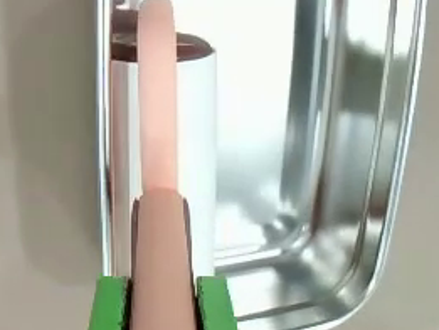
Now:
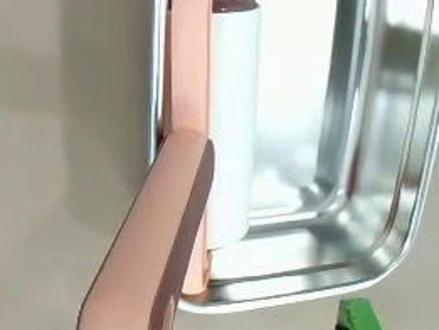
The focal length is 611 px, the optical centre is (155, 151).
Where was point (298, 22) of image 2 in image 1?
[255, 57]
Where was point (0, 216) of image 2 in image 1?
out of view
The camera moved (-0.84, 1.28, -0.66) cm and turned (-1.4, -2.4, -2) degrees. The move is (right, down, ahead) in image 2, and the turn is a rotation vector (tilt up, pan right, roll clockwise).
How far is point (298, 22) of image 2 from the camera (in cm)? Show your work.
Match in image 1: (255, 57)
Lens distortion: too large to triangulate
Depth ≈ 27.3 cm
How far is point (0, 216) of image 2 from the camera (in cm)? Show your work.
Match in image 1: out of view, so can't triangulate
Depth ≈ 27.9 cm
